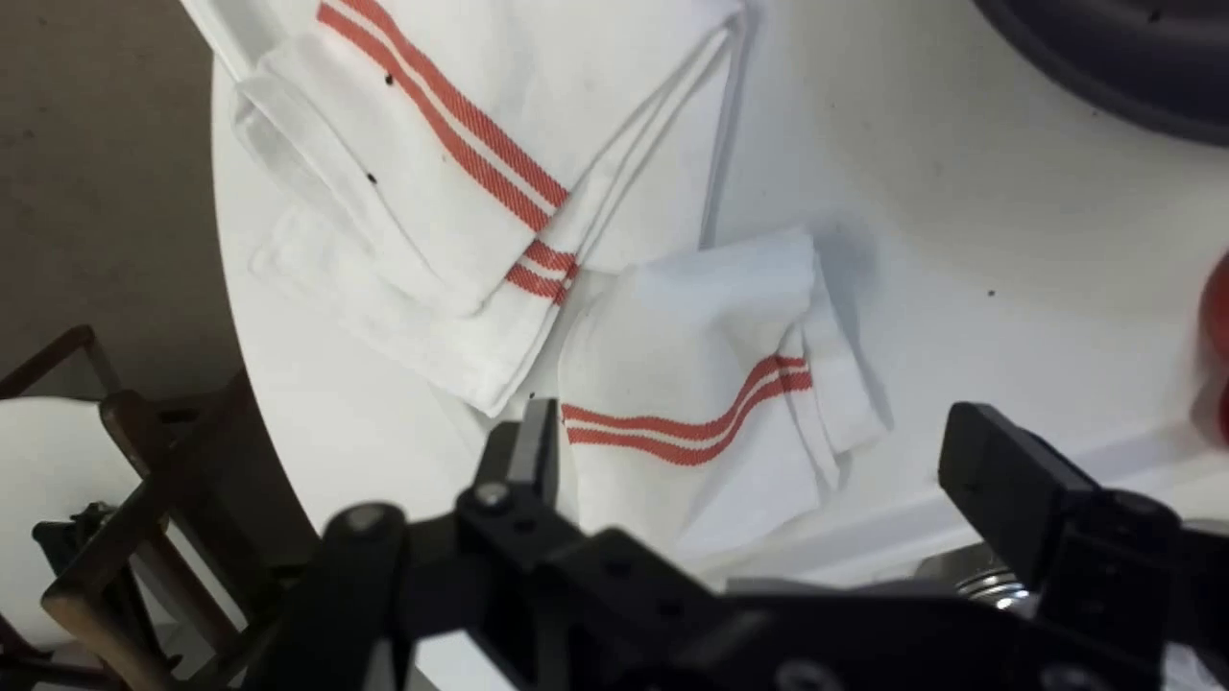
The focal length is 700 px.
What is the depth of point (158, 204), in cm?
119.9
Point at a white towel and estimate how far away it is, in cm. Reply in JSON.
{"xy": [458, 121], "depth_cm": 31.3}
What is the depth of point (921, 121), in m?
0.31
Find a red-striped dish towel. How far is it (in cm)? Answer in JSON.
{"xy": [749, 435], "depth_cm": 34.7}
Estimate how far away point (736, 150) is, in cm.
32.6
